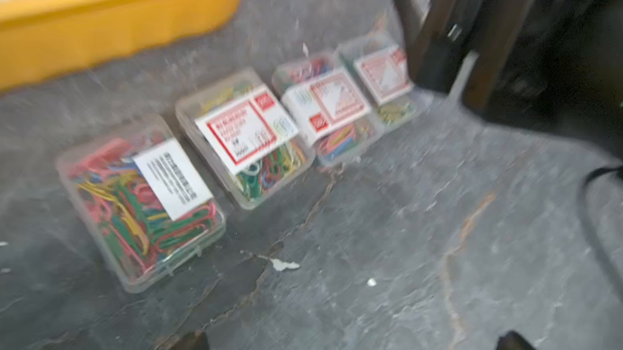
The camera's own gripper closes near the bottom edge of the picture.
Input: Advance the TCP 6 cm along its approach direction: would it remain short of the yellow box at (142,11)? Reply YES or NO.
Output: YES
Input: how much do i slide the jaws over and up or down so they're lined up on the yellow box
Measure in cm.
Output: 10.8 cm left and 5.6 cm up
